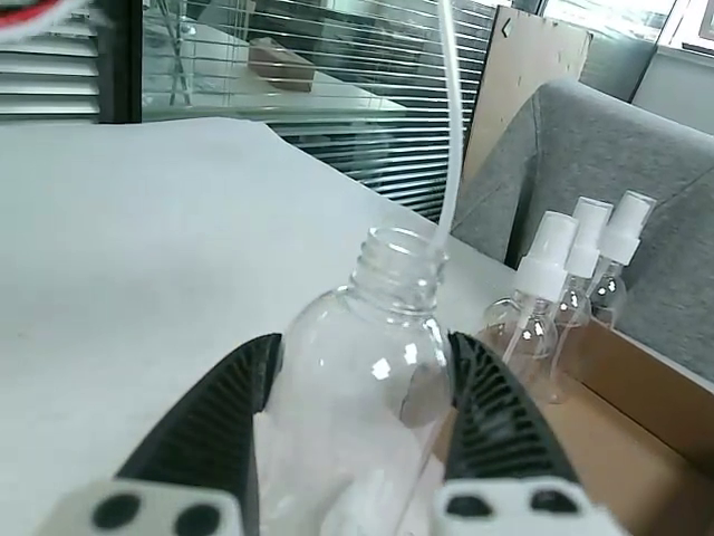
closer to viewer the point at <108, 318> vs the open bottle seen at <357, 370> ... The open bottle seen at <357, 370>
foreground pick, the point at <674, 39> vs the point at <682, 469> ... The point at <682, 469>
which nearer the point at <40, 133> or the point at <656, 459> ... The point at <656, 459>
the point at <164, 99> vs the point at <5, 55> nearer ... The point at <5, 55>
